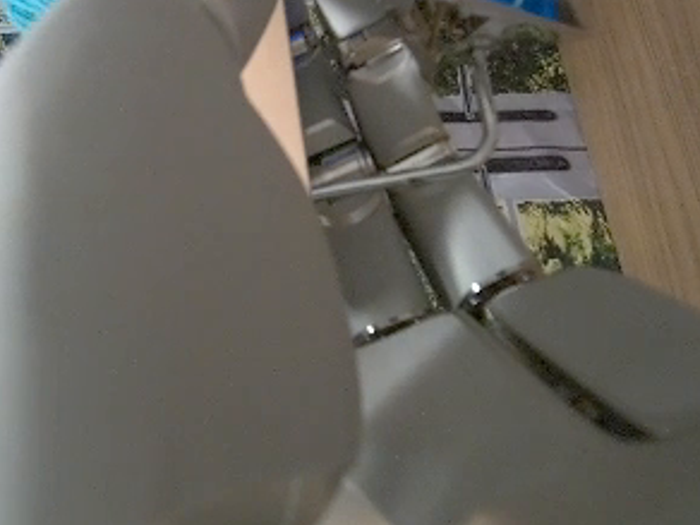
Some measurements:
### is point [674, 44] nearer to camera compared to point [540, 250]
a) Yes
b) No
a

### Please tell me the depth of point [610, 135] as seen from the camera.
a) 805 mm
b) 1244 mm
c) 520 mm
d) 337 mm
c

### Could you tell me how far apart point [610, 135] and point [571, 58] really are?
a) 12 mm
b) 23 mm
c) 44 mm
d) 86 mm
d

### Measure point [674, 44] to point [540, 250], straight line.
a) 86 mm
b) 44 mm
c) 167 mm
c

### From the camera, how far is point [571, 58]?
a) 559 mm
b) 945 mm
a

